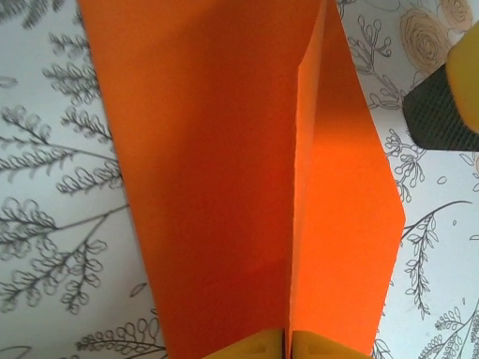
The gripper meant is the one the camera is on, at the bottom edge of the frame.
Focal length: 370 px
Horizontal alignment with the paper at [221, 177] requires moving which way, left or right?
left

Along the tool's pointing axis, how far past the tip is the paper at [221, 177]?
about 35 mm

